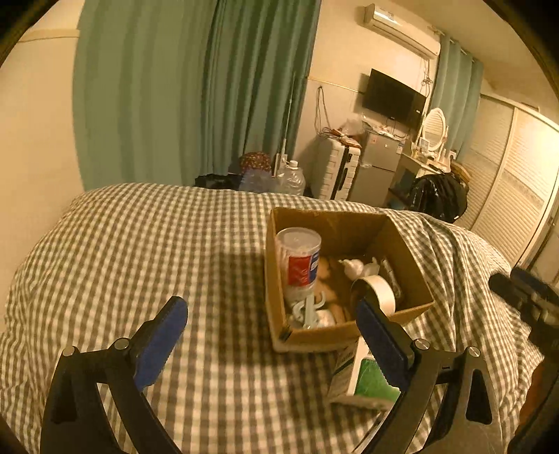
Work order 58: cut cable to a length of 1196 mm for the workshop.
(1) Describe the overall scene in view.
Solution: A bed with a checked cover fills most of the view, and a brown box of assorted items sits on it beside a green and white carton. Behind the bed are green curtains, a dark screen on the wall, an air conditioner and a cluttered area with a mirror. Dark gripper parts show at the lower edges.
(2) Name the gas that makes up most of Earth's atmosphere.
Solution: Nitrogen makes up most of Earth's atmosphere.
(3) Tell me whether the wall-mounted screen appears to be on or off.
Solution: The screen is dark and appears to be off.
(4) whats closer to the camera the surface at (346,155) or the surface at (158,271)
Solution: the surface at (158,271)
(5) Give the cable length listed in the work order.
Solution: The cable length listed is 1196 mm.
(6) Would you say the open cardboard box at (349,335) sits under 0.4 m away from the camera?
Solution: yes
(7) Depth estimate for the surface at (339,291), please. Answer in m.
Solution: ~0.337 m
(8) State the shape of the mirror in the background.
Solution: The mirror is oval.
